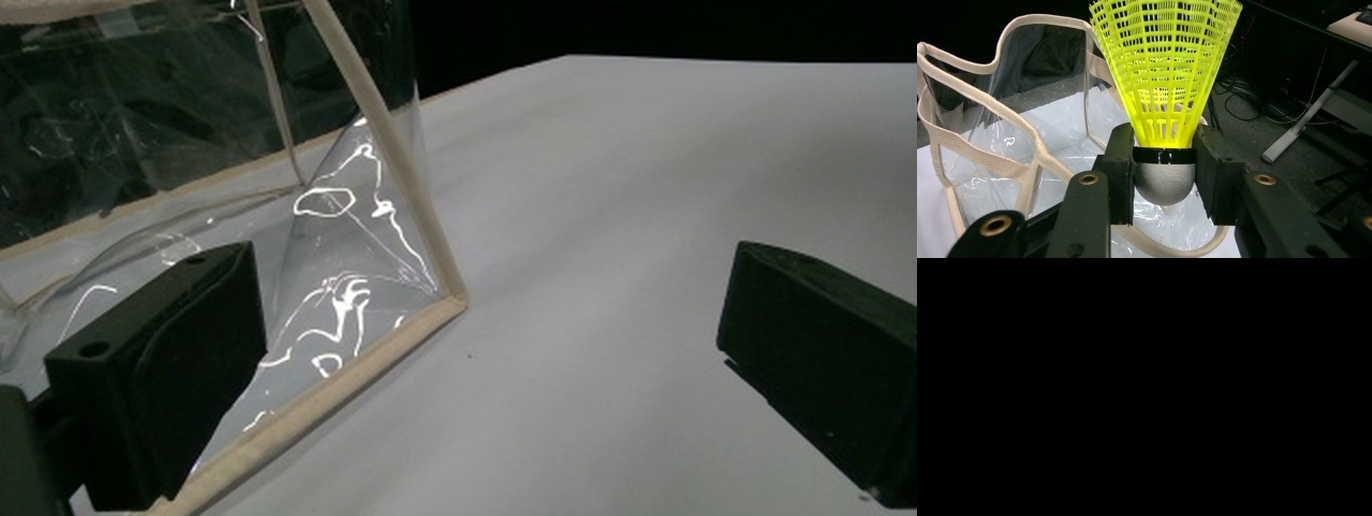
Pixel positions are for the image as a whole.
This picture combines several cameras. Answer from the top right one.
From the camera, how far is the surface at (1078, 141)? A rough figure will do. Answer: 42 centimeters.
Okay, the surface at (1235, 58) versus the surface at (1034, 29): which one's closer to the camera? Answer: The surface at (1034, 29).
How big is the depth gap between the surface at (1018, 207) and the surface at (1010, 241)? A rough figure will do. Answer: 11 centimeters.
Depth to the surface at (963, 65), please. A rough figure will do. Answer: 21 centimeters.
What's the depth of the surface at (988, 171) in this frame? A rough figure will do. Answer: 34 centimeters.
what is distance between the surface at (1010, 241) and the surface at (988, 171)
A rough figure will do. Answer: 35 centimeters.
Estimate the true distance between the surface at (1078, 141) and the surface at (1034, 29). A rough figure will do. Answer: 20 centimeters.
